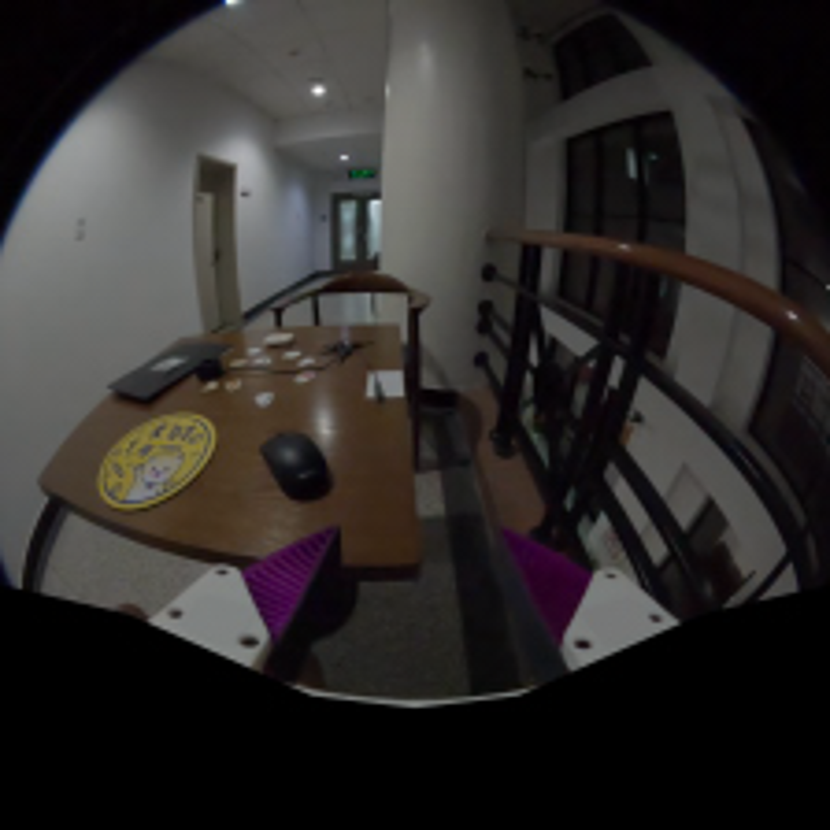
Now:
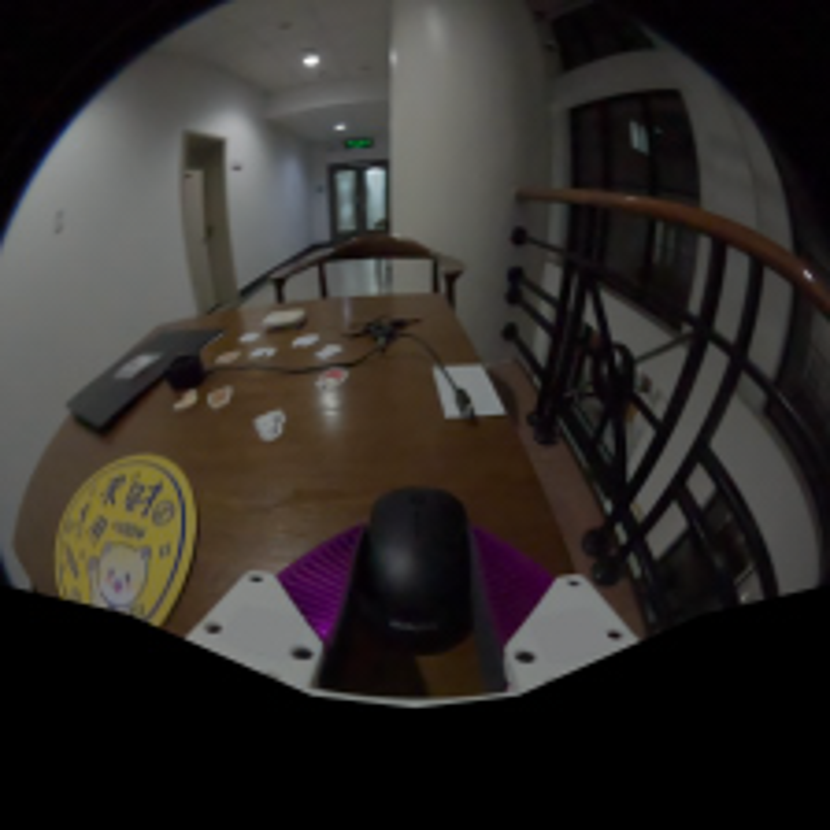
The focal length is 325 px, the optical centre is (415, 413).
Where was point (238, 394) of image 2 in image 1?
[246, 383]
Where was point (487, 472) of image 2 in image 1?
[379, 423]
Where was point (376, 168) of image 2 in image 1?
[378, 199]
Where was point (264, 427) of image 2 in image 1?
[261, 401]
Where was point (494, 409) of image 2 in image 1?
[396, 393]
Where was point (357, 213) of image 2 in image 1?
[358, 243]
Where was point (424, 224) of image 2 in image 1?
[406, 262]
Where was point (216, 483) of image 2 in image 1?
[230, 425]
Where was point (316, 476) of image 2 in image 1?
[286, 421]
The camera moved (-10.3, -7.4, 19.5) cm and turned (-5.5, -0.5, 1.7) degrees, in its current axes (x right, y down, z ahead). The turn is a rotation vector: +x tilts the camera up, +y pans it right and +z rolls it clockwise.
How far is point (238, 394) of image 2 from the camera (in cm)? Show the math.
Match in image 1: (246, 383)
Lens distortion: too large to triangulate
Depth by eye ≈ 34.0 cm
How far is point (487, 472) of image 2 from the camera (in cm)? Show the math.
Match in image 1: (379, 423)
Lens distortion: small
With the camera's turn undone = (379, 423) rotated by (5.5, 0.5, -1.7) degrees = (382, 393)
Parallax in x = 382 - 487 = -105 px
Pixels from centre = 382 - 415 = -33 px
Depth = (focal length * move right - pixels from centre * move ahead) / parallax = (325 * (-10.3) - (-33) * 19.5) / (-105) = (-3347.5 - (-643.5)) / (-105) = -2704 / (-105) = 25.8 cm
